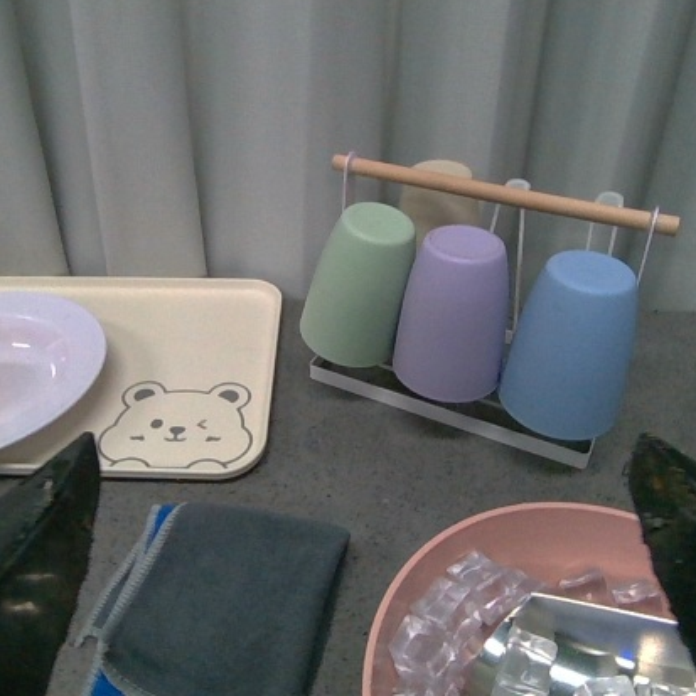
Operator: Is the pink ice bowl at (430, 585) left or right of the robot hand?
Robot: Right, no doubt.
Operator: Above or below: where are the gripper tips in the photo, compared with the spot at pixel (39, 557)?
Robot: The gripper tips appear above the spot at pixel (39, 557) in the photo.
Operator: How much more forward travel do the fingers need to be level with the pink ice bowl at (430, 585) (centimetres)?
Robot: Close to 12.7 centimetres.
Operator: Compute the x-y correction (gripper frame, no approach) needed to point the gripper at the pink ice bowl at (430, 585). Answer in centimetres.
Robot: Shift 5.4 centimetres to the right and 20.1 centimetres down.
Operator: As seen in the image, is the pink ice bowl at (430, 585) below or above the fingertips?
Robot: In the image, the pink ice bowl at (430, 585) is below the fingertips.
